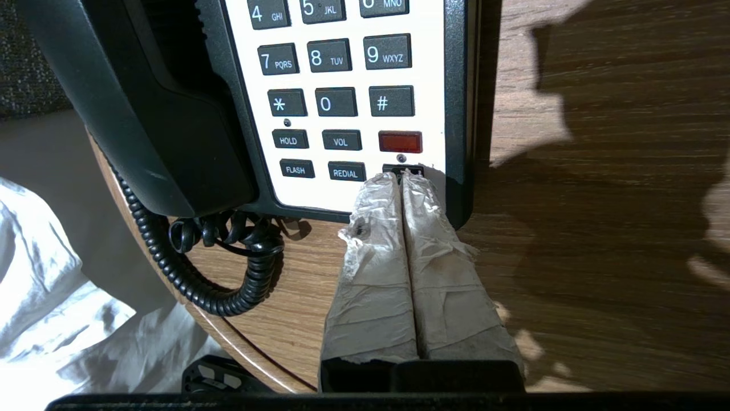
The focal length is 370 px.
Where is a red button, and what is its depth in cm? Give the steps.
Position in the image: (401, 141)
Edge pixels: (378, 141), (421, 142)
Apparent size = √((421 − 378)² + (142 − 141)²) = 43 px
Real size ≈ 1.4 cm
Distance from the camera = focal length × real size / apparent size = 370 × 1.4 / 43 = 12.0 cm
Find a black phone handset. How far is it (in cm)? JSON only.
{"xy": [143, 103], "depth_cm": 11.9}
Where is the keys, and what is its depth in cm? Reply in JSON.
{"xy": [336, 103], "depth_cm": 12.0}
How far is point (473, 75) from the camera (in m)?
0.109
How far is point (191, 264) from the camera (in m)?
0.253
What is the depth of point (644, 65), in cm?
11.3
